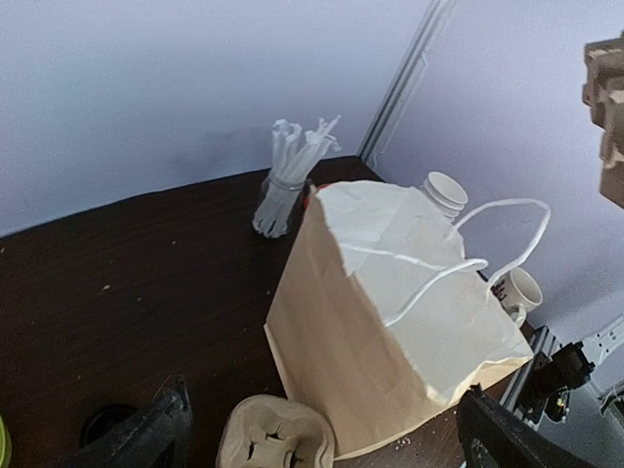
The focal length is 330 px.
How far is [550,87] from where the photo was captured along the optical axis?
0.561 metres

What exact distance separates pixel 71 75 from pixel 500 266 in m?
0.987

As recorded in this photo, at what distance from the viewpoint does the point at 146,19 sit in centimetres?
34.9

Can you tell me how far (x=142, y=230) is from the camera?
0.500m

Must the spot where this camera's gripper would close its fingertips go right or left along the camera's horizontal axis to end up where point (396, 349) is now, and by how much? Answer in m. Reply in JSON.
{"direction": "right", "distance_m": 0.046}

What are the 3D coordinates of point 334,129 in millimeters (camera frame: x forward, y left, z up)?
(820, -36, 297)

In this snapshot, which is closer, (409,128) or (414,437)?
(414,437)

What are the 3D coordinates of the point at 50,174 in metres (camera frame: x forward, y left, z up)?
(0.398, 0.439, 0.112)

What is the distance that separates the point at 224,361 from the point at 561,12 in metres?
0.955

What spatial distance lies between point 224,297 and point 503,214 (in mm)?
678

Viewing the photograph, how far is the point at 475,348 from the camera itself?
0.675ft

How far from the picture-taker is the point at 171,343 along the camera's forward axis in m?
0.392

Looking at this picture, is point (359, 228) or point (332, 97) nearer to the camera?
point (359, 228)

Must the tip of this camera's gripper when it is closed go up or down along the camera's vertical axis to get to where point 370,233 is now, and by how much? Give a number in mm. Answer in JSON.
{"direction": "up", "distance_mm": 60}

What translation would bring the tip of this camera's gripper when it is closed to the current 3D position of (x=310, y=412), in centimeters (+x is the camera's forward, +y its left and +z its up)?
(20.1, 1.1, -11.5)

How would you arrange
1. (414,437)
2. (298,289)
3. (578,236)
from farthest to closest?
(578,236) → (414,437) → (298,289)

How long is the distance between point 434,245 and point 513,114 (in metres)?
0.608

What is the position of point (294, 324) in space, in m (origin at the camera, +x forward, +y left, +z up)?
(0.351, 0.029, -0.088)

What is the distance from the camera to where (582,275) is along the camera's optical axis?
61.5cm

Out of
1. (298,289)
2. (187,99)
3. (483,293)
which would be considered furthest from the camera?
(187,99)

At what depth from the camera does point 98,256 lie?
432 millimetres

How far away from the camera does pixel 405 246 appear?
25.7 centimetres

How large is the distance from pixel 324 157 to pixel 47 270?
71.1 centimetres

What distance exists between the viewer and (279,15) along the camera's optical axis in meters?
0.483

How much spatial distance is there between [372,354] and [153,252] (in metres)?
0.408

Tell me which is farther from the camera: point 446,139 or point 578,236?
point 446,139

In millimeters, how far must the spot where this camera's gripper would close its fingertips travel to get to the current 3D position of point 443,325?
147
